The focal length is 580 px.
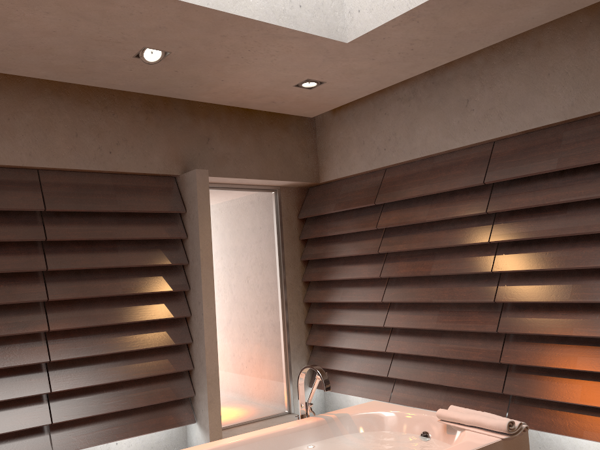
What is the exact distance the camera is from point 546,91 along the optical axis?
11.5 ft

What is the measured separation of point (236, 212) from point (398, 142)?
1.48m

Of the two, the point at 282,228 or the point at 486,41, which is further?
the point at 282,228

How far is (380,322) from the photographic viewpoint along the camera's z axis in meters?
4.47

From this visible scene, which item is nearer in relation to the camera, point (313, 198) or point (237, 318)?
point (237, 318)

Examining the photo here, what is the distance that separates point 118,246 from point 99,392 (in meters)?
0.98

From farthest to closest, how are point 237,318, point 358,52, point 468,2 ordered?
point 237,318
point 358,52
point 468,2

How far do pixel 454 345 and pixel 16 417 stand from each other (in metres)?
2.83

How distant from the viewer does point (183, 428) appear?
166 inches

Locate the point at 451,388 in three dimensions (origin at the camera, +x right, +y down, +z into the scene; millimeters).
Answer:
(1052, 1139, 4032)

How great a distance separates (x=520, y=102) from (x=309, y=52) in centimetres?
135

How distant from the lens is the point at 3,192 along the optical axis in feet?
11.6

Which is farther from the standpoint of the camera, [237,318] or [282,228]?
[282,228]

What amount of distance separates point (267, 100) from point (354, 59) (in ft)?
3.03

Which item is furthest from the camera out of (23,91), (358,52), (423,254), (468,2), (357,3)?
(423,254)

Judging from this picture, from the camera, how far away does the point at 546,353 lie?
11.3ft

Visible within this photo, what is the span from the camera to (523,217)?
3.60 meters

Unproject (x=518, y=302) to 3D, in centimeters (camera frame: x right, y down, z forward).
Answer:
(133, 47, 355)

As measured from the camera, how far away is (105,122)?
13.2 ft

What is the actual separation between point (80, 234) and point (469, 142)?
2.65m

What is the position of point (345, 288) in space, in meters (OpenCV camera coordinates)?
(0.38, 0.53, 4.86)

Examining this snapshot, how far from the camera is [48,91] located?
380 centimetres

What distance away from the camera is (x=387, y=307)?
14.8 feet
